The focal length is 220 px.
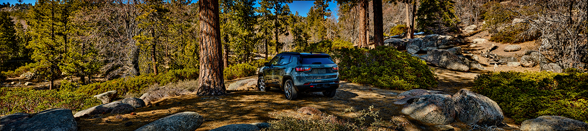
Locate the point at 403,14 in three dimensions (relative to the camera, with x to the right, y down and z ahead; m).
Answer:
(30.17, -14.07, 61.34)

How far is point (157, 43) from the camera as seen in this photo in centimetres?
1462

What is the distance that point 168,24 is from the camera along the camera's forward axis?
48.3 feet

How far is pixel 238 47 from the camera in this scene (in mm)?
19078

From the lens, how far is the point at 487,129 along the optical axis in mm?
4746

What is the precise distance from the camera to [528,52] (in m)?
17.5

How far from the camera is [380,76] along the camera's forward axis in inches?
421

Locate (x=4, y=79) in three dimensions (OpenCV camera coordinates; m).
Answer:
(-32.69, 1.61, 25.20)

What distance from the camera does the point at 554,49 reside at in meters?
12.0

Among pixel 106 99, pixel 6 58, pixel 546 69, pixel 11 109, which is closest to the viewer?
pixel 11 109

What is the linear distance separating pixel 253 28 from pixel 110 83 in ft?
36.4

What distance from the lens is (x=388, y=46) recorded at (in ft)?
39.3

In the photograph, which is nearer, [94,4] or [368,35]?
[94,4]

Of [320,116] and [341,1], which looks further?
[341,1]

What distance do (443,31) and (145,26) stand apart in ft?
115

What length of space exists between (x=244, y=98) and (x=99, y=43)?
12562 mm

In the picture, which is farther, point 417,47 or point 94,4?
point 417,47

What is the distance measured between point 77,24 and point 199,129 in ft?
56.0

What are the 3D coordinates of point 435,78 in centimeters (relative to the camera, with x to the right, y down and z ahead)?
(684, 62, 1083)

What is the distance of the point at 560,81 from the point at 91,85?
2087 cm

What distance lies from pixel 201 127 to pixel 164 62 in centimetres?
1622

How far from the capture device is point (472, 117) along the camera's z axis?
553 cm

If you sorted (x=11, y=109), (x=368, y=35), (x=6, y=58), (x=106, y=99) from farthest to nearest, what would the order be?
1. (x=6, y=58)
2. (x=368, y=35)
3. (x=106, y=99)
4. (x=11, y=109)
